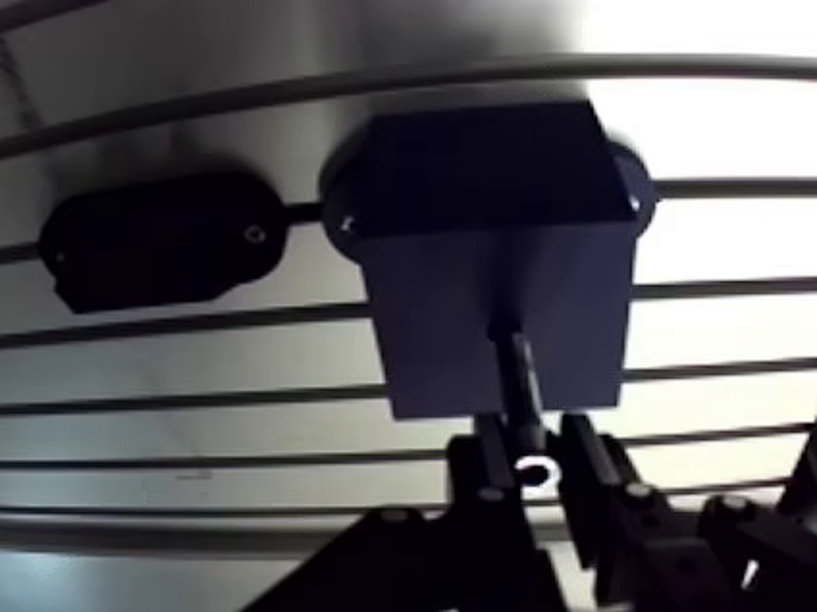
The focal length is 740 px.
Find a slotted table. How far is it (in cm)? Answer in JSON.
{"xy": [70, 414], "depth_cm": 36.4}
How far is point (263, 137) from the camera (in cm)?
24.6
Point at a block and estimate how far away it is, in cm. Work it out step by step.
Location: (494, 251)
Edge pixels: (361, 267), (635, 251)
Size in the image = √((635 - 361)² + (267 - 251)²) = 274 px
Real size ≈ 7.4 cm
Depth = focal length × real size / size in the image = 740 × 7.4 / 274 = 20.0 cm
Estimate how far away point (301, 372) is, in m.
0.331
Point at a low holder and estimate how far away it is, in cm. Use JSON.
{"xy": [160, 241], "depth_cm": 26.0}
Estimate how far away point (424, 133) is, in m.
0.226
